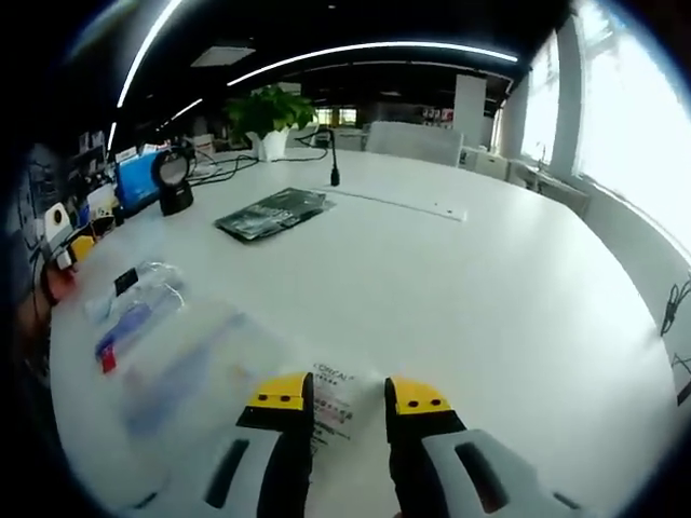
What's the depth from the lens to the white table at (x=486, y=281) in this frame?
20.9 centimeters

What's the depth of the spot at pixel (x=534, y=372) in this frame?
12.1 centimeters

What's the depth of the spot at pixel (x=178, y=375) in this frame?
11.3 centimeters

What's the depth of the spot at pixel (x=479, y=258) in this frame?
24.3 centimeters

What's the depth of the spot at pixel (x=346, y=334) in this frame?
15.7 centimeters

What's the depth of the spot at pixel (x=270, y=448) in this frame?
4.8 centimeters

